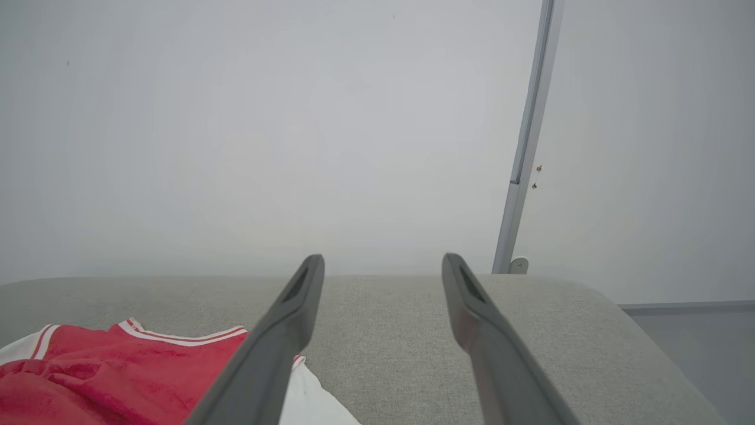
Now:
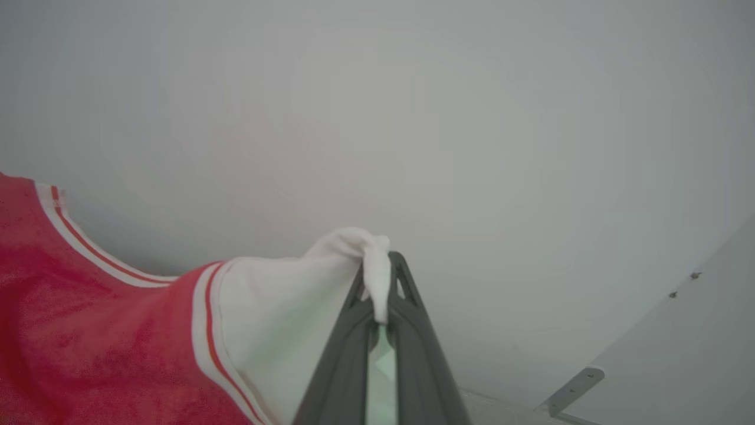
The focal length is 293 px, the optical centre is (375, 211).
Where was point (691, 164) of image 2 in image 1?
[501, 84]
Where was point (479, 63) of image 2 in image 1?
[368, 71]
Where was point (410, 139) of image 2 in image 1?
[348, 122]
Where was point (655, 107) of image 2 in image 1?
[466, 62]
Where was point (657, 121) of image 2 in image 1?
[471, 69]
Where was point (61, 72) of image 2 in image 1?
[142, 148]
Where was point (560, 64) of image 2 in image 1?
[407, 58]
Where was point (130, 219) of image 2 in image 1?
[197, 231]
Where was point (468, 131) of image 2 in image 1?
[377, 108]
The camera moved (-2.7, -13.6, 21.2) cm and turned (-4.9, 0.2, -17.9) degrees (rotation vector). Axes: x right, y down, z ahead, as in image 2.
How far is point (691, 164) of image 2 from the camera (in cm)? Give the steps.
Same point in image 1: (501, 84)
Lens distortion: too large to triangulate
Depth ≈ 26.6 cm
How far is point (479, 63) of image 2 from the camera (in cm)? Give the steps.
Same point in image 1: (368, 71)
Lens distortion: small
Corrected for the turn = (368, 71) rotated by (4.9, -0.2, 17.9) degrees = (416, 44)
Disparity in x = 416 - 479 = -63 px
Pixels from centre = 416 - 375 = 41 px
Depth = (focal length * move right - pixels from centre * move ahead) / disparity = (293 * (-2.7) - 41 * 21.2) / (-63) = (-791.1 - 869.2) / (-63) = -1660.3 / (-63) = 26.4 cm
